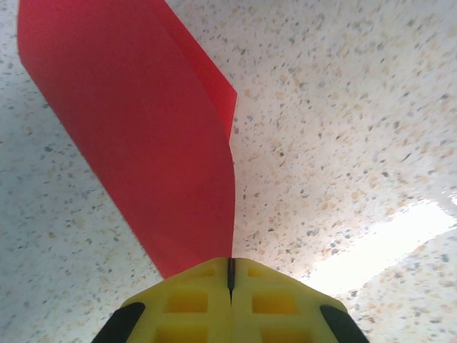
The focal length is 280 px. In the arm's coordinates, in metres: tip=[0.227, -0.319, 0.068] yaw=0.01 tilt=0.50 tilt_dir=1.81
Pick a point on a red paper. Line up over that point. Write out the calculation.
Red paper: pixel (141, 100)
Where the gripper would land: (245, 235)
Gap right in the picture ≈ -0.058 m
Gap up in the picture ≈ 0.075 m
Picture right, in the arm's axes = (cos(yaw), sin(yaw)) = (cos(0.01), sin(0.01)) = (1.000, 0.010)
Picture up, in the arm's axes = (-sin(yaw), cos(yaw)) = (-0.010, 1.000)
Move = gap right × picture right + gap up × picture up = -0.058 × (1.000, 0.010) + 0.075 × (-0.010, 1.000) = (-0.059, 0.074) m
Target = tip + move = (0.227, -0.319) + (-0.059, 0.074) = (0.168, -0.245) m
Length of the move = √((-0.059)² + 0.074²) = 0.095 m
Lined up to begin with (within 0.02 m)? 0.095 ≥ 0.02, so no
